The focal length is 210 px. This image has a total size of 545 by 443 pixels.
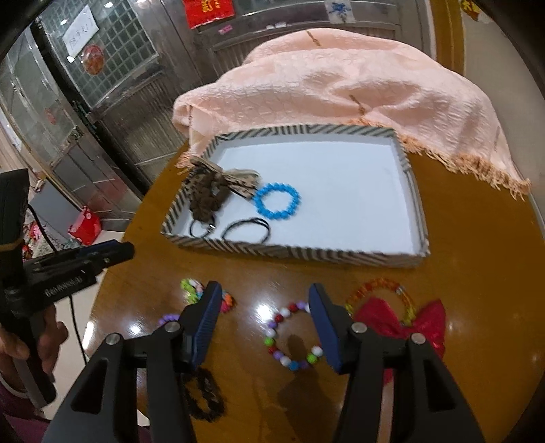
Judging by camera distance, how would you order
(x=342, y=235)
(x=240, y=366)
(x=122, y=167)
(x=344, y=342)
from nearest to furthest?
(x=344, y=342) < (x=240, y=366) < (x=342, y=235) < (x=122, y=167)

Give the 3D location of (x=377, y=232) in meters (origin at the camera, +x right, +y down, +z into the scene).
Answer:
(0.133, 0.000, 0.219)

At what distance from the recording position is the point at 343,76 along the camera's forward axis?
0.31 meters

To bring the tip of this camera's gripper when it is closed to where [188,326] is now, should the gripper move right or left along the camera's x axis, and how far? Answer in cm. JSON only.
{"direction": "left", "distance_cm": 3.2}

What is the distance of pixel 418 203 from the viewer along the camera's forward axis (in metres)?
0.19

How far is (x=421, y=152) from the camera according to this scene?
0.27m

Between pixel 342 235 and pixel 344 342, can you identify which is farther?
pixel 342 235

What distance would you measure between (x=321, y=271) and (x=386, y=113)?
1.073 ft

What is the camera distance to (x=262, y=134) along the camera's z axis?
348 mm

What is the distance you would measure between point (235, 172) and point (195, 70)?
0.61m

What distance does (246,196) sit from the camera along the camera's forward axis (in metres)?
0.28

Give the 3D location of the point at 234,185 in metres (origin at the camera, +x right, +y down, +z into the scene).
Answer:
(-0.043, -0.072, 0.308)

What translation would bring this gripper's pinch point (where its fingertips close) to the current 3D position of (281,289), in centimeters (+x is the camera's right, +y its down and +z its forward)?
(1.8, 2.5, 9.1)

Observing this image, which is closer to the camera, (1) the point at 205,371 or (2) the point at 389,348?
(2) the point at 389,348

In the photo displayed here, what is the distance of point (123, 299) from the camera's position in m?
0.28

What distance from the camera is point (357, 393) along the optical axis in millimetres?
42

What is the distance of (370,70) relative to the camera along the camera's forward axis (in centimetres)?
25.7

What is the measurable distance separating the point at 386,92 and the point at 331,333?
393 millimetres

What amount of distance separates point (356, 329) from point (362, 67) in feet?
1.50

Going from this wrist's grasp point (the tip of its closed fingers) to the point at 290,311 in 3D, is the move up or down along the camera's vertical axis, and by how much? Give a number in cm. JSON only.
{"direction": "down", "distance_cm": 4.3}

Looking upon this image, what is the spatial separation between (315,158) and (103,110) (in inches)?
47.15

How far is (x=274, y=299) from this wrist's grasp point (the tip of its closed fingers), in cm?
9.5

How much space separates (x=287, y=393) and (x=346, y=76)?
0.52 meters

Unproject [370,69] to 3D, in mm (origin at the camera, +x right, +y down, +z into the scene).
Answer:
(197, -302, 258)

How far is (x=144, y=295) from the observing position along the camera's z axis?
0.27m

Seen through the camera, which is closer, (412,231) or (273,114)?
(412,231)

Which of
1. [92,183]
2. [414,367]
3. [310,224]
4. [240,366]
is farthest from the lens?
[92,183]
